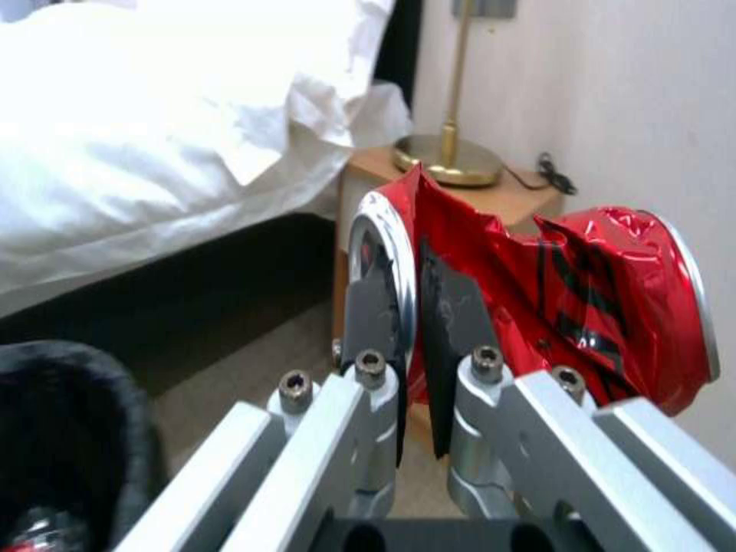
camera to the surface at [215, 397] distance pls
a) 92 cm
b) 42 cm
=> a) 92 cm
How far from the surface at [215, 397] is the surface at [581, 70]?
a) 100 cm
b) 53 cm
=> a) 100 cm
Tell me how far into the scene the surface at [664, 205] sits, measured from the camera.
a) 36 cm
b) 75 cm
c) 153 cm
d) 18 cm
=> b) 75 cm
For this image, determine the depth of the surface at [393, 64].
a) 68 cm
b) 170 cm
c) 108 cm
d) 270 cm
=> c) 108 cm
How much farther from the viewer is the surface at [609, 31] than the surface at [28, 491]?
a) 27 cm
b) 18 cm
c) 42 cm
=> c) 42 cm
